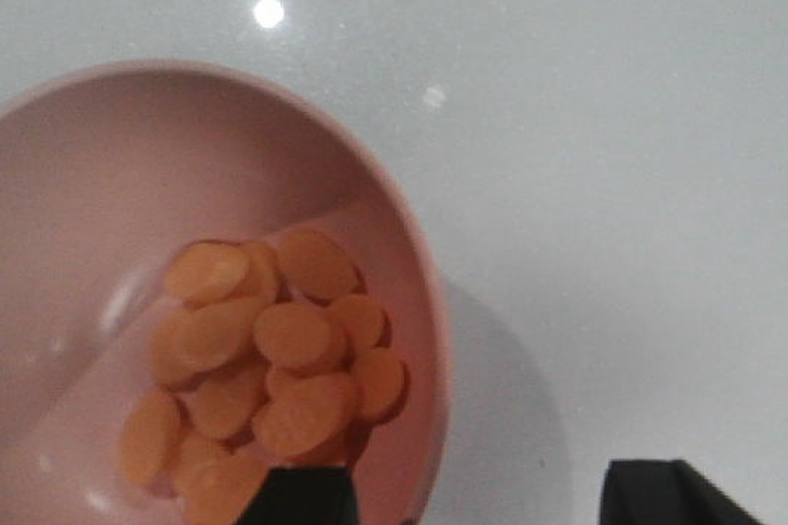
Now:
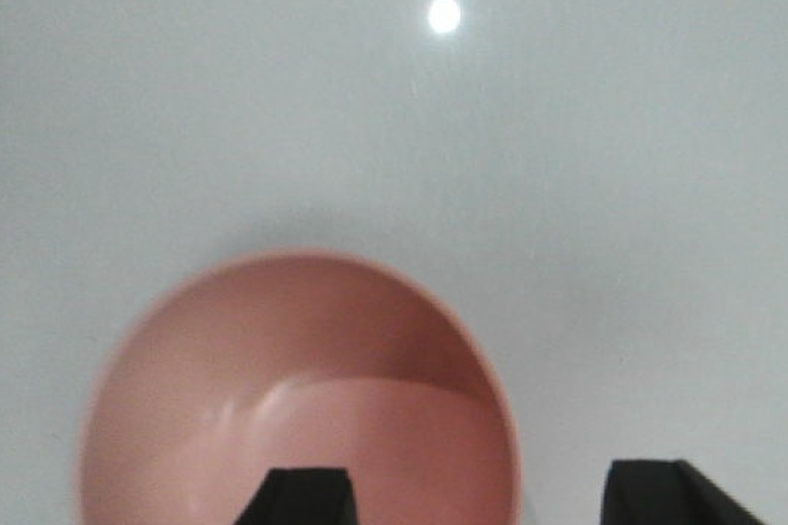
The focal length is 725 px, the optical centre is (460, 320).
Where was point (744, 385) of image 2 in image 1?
[482, 104]
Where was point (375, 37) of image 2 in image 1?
out of view
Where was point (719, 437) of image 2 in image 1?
[478, 171]
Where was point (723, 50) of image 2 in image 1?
out of view
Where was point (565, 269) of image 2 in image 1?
[238, 60]
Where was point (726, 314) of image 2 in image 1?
[434, 35]
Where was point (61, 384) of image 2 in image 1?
out of view
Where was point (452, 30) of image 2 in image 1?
out of view
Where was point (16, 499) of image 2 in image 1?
out of view
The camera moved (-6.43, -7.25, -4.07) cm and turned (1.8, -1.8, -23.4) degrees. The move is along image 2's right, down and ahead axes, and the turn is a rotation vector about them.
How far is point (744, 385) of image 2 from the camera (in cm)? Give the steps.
Match in image 1: (482, 104)
Lens distortion: small
Without the rotation = (482, 104) rotated by (-1.8, 1.8, 23.4) degrees = (583, 158)
Shift in y = 158 - 385 = -227 px
Pixels from centre = 158 - 320 = -162 px
Depth = (focal length * move down - pixels from centre * move ahead) / shift = (725 * (-7.25) - (-162) * (-4.07)) / (-227) = (-5256.25 - 659.34) / (-227) = -5915.59 / (-227) = 26.1 cm
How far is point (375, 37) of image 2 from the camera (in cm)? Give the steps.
Match in image 1: out of view, so can't triangulate
Depth ~ 28.8 cm
